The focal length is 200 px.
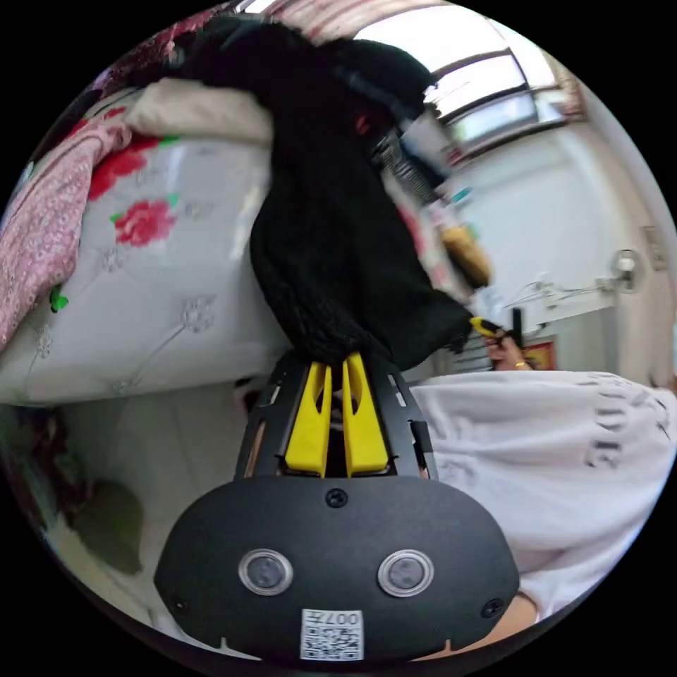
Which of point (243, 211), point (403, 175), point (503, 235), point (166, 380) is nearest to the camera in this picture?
point (166, 380)

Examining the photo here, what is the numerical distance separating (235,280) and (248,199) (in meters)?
0.15

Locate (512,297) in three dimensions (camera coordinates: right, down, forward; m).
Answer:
(1.728, -0.473, 1.512)

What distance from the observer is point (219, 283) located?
204 millimetres

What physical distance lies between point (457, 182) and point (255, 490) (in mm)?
2767

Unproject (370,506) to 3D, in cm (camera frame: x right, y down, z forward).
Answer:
(0.8, 4.4, 4.3)

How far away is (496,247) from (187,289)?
2416 mm

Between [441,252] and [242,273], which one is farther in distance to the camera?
[441,252]

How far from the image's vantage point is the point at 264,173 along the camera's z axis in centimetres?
26.8

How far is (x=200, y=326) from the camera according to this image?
185 millimetres

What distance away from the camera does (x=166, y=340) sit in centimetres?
16.1

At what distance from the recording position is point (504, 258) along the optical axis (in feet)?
4.87

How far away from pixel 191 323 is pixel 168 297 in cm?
4.1

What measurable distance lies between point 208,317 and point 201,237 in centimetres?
11.0

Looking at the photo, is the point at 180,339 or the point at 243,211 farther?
the point at 243,211

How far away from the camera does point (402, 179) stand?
64.7 cm

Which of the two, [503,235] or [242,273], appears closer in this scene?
[242,273]

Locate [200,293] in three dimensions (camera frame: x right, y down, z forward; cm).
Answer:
(-15.8, -5.7, 18.8)

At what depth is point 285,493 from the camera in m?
0.05

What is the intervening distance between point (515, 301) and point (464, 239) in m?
1.39

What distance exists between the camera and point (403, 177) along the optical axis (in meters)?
0.64

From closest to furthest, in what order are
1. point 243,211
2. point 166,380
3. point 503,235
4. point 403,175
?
point 166,380 < point 243,211 < point 403,175 < point 503,235

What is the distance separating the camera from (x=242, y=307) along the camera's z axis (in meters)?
0.22
